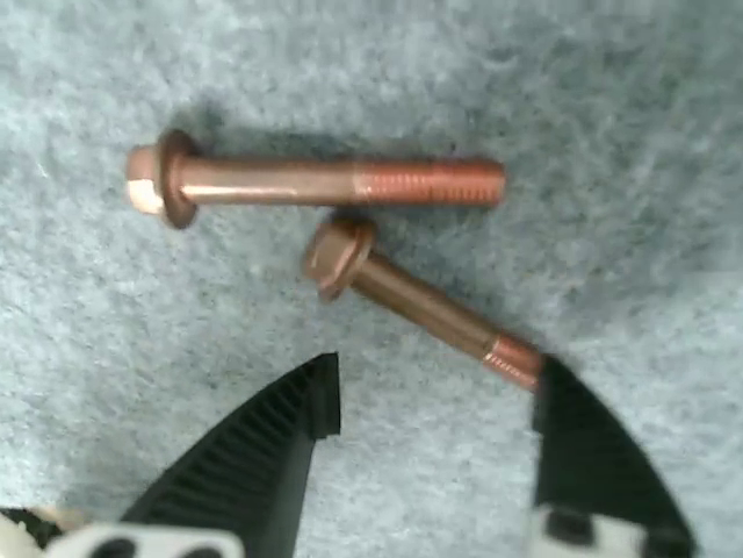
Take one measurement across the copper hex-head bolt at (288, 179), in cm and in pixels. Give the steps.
Real size ≈ 7.5 cm
Endpoints: (127, 179), (504, 179)
Size in pixels = 504 - 127 = 377 px
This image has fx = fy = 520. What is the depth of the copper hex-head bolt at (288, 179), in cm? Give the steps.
Distance = focal length · real size / size in pixels = 520 · 7.5 / 377 = 10.3 cm
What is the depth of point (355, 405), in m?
0.155
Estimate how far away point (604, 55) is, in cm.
9.3
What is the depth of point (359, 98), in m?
0.104
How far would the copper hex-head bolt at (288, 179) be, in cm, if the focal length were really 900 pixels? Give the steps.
Distance = focal length · real size / size in pixels = 900 · 7.5 / 377 = 17.9 cm
